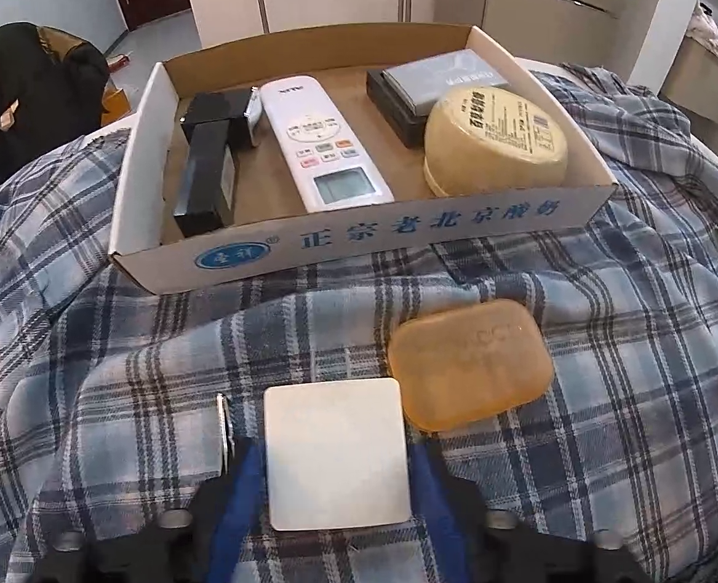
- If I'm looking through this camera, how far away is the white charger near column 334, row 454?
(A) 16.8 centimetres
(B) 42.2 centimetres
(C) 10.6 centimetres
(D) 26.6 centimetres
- (C) 10.6 centimetres
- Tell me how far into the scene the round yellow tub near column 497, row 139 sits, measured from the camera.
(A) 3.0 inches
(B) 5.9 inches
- (B) 5.9 inches
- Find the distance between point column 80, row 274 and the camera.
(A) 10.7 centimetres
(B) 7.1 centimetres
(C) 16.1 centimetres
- (C) 16.1 centimetres
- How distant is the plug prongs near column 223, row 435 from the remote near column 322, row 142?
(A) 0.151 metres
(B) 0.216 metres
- (A) 0.151 metres
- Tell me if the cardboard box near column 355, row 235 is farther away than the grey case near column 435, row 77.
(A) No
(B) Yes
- (A) No
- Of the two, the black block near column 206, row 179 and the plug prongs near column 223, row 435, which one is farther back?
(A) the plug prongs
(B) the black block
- (B) the black block
